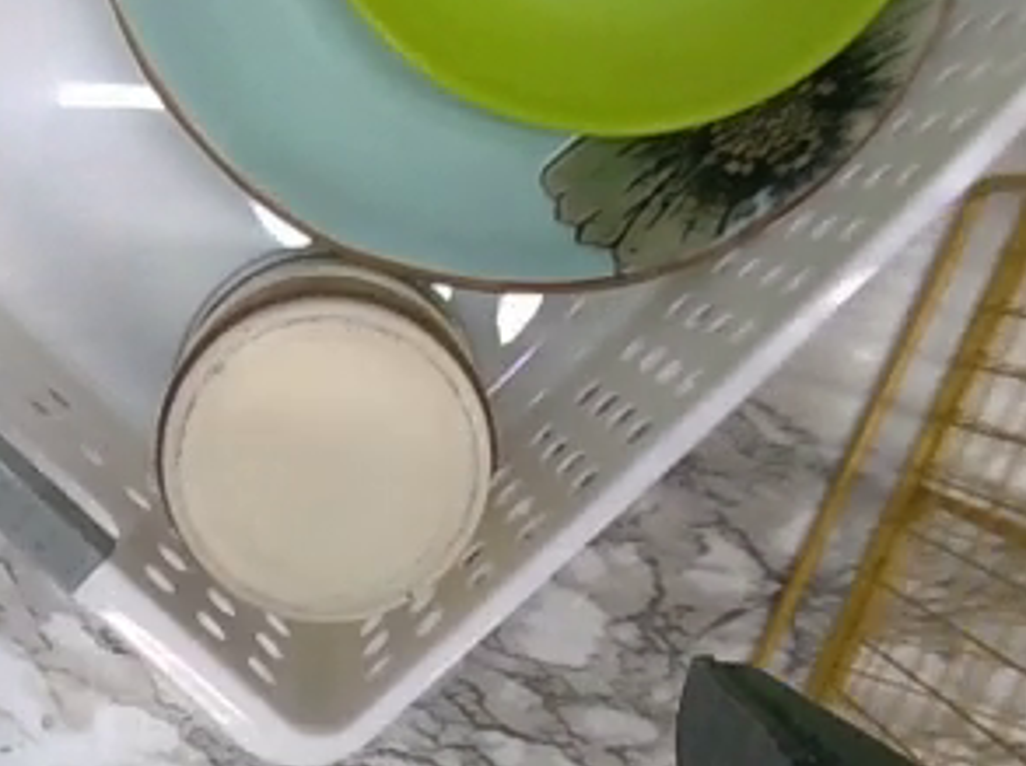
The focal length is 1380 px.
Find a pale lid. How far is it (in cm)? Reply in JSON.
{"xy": [327, 438], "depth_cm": 26.6}
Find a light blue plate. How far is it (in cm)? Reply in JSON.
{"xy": [404, 176], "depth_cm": 32.4}
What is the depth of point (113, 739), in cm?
37.4
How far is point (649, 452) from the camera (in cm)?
27.2
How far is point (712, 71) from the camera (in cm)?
30.7
